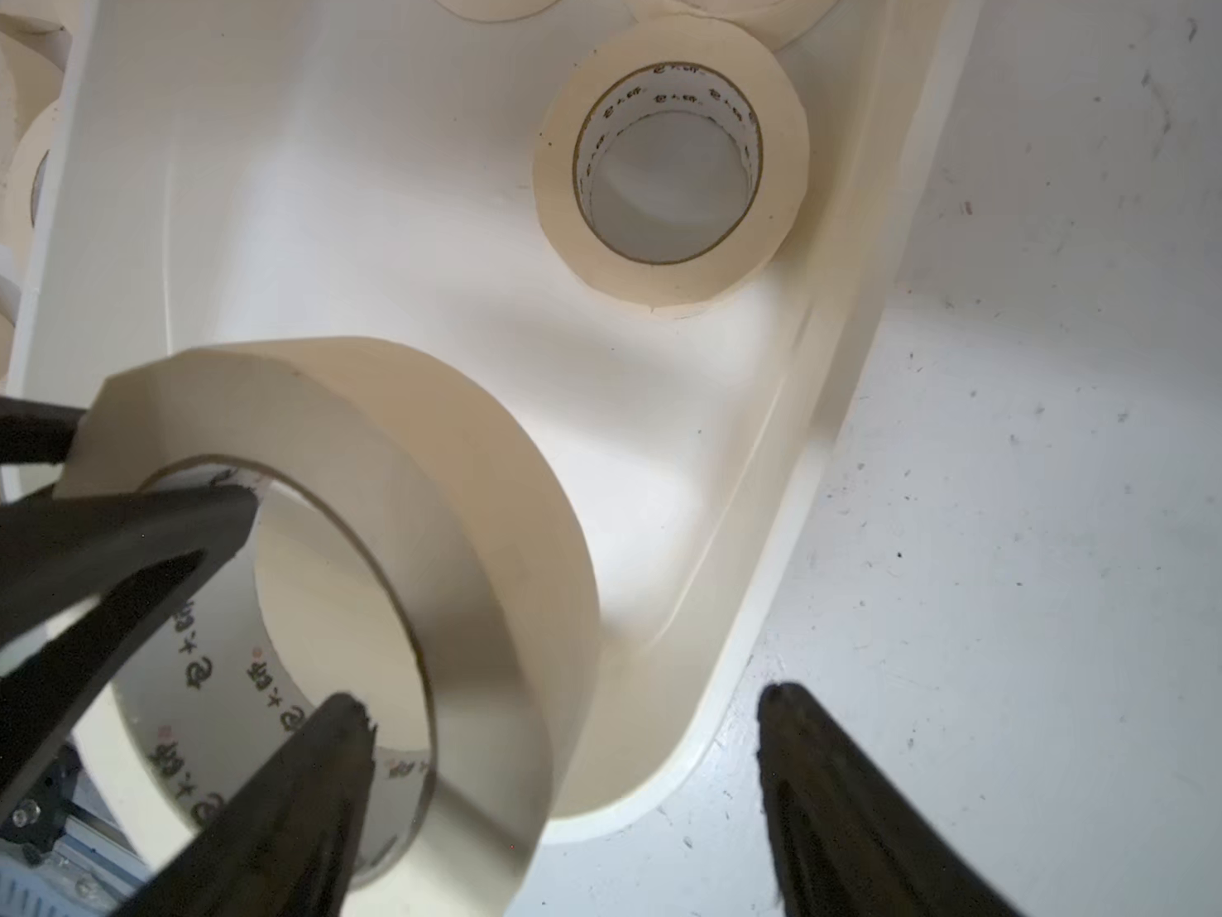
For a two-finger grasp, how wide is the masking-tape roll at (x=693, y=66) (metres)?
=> Roughly 0.11 metres.
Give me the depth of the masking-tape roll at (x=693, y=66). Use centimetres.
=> 24 centimetres from the camera.
